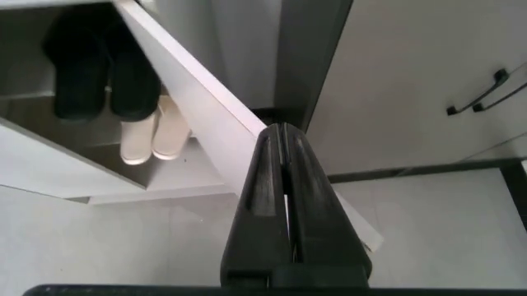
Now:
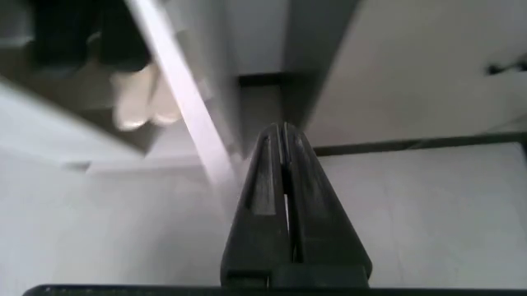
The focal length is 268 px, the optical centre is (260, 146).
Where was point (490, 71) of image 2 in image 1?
[449, 112]
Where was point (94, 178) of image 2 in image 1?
[94, 210]
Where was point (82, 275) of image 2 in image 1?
out of view
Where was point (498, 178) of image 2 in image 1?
[483, 202]
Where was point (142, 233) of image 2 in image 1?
[141, 264]
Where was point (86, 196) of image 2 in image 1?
[87, 228]
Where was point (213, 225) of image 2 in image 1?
[211, 255]
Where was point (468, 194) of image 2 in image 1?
[456, 218]
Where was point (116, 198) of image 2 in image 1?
[116, 230]
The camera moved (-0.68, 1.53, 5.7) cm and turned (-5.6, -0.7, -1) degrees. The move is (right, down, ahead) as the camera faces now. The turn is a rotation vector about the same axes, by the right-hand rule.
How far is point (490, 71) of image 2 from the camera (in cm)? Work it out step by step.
Match in image 1: (449, 112)
Lens distortion: small
Corrected for the turn = (449, 112) rotated by (5.6, 0.7, 1) degrees = (458, 88)
Parallax in x = 458 - 490 = -32 px
Pixels from centre = 458 - 260 = 198 px
Depth = (focal length * move right - pixels from centre * move ahead) / parallax = (268 * (-0.68) - 198 * 5.7) / (-32) = (-182.24 - 1128.6) / (-32) = -1310.84 / (-32) = 41.0 cm
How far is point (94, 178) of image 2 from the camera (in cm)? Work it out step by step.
Match in image 1: (94, 210)
Lens distortion: small
Corrected for the turn = (94, 210) rotated by (5.6, 0.7, 1) degrees = (101, 180)
Parallax in x = 101 - 94 = 7 px, too small to triangulate
Estimated depth ≈ 107.3 cm
